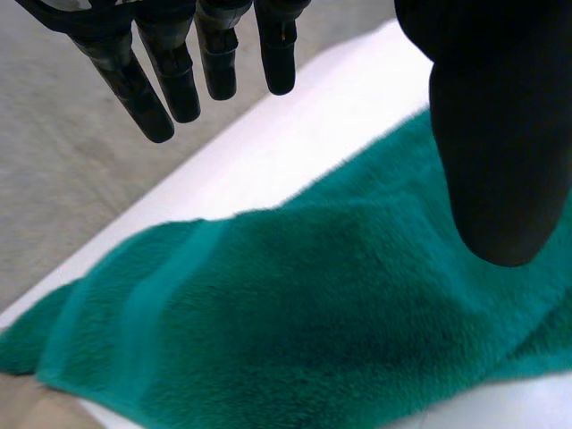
pixel (130, 217) camera depth (cm): 52.5
d(pixel (36, 262), pixel (417, 414)) (cm): 54.3
distance to pixel (14, 299) minus distance to pixel (417, 414) (cm): 34.2
real distance pixel (14, 299) to pixel (130, 217) (cm): 18.6
